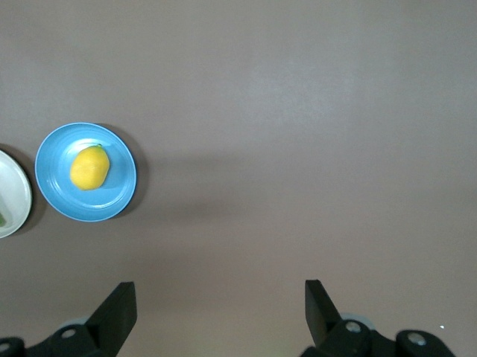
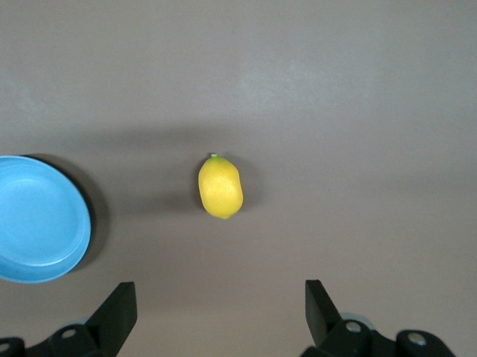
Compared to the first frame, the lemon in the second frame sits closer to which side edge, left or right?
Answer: right
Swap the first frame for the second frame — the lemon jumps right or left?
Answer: right
